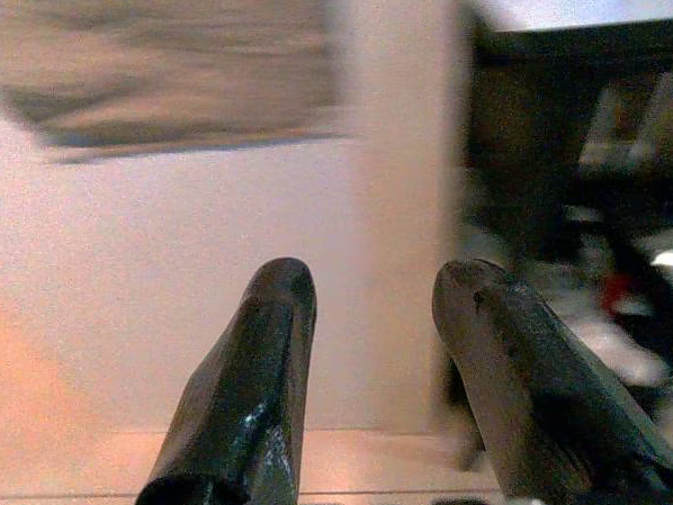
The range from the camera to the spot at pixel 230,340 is 2.7 inches.
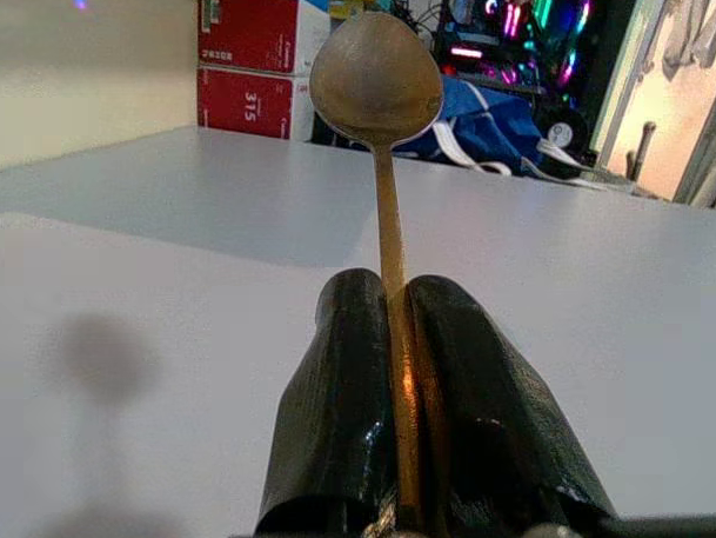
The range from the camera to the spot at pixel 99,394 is 7.0 inches.
